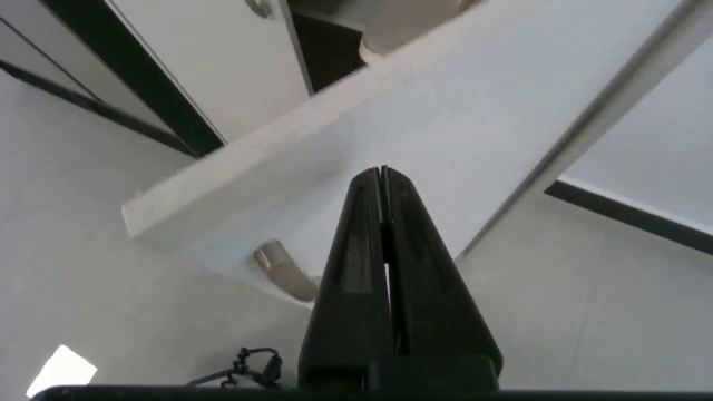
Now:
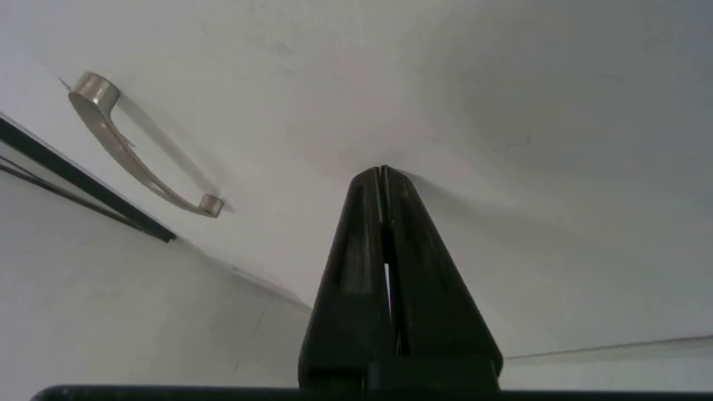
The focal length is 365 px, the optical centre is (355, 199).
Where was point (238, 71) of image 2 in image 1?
out of view
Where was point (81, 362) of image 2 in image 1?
[135, 260]
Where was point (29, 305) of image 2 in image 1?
[88, 213]
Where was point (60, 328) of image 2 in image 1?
[115, 232]
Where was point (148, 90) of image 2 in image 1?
out of view
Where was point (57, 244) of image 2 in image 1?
[108, 163]
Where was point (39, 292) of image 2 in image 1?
[96, 202]
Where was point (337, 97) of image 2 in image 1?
out of view
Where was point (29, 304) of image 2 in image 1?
[88, 212]
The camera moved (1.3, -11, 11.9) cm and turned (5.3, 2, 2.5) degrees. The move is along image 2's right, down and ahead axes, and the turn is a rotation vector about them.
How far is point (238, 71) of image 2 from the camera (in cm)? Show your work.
Same point in image 1: out of view, so can't triangulate
Depth by eye ≈ 17.2 cm
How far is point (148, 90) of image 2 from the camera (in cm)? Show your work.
Same point in image 1: out of view, so can't triangulate
Depth by eye ≈ 22.0 cm
